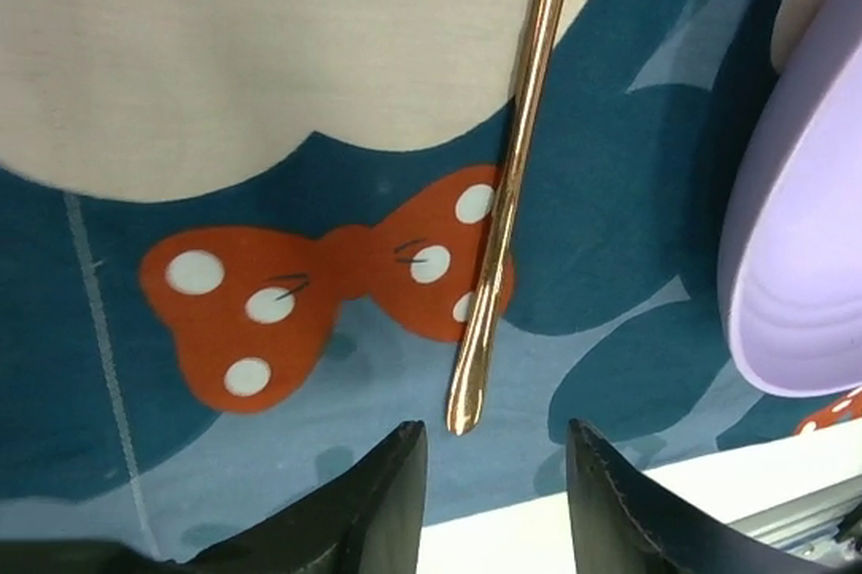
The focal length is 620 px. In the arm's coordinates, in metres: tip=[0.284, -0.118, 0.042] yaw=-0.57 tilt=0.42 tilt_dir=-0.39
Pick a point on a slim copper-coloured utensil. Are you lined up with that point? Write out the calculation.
Slim copper-coloured utensil: at (469, 382)
Going straight down, the gripper lands at: (459, 367)
Offset right in the image ≈ 0.003 m
Offset up in the image ≈ -0.007 m
Image right, in the arm's axes = (cos(yaw), sin(yaw)) = (cos(-0.57), sin(-0.57)) = (0.842, -0.540)
Image up, in the arm's axes = (-sin(yaw), cos(yaw)) = (0.540, 0.842)
Move = offset right · image right + offset up · image up = 0.003 · (0.842, -0.540) + (-0.007) · (0.540, 0.842) = (-0.001, -0.008) m
Goal = tip + move = (0.284, -0.118) + (-0.001, -0.008) = (0.283, -0.126) m
Distance to move = √((-0.001)² + (-0.008)²) = 0.008 m
Lined up (within 0.02 m)? 0.008 < 0.02, so yes
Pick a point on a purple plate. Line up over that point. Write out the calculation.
Purple plate: at (854, 259)
Going straight down, the gripper lands at: (459, 367)
Offset right in the image ≈ 0.140 m
Offset up in the image ≈ -0.007 m (as if seen from straight overhead; perspective puts the point's pixel above the landing spot)
Image right, in the arm's axes = (cos(yaw), sin(yaw)) = (cos(-0.57), sin(-0.57)) = (0.842, -0.540)
Image up, in the arm's axes = (-sin(yaw), cos(yaw)) = (0.540, 0.842)
Move = offset right · image right + offset up · image up = 0.140 · (0.842, -0.540) + (-0.007) · (0.540, 0.842) = (0.114, -0.081) m
Goal = tip + move = (0.284, -0.118) + (0.114, -0.081) = (0.398, -0.199) m
Distance to move = √(0.114² + (-0.081)²) = 0.140 m
Lined up before moving (within 0.02 m)? 0.140 ≥ 0.02, so no
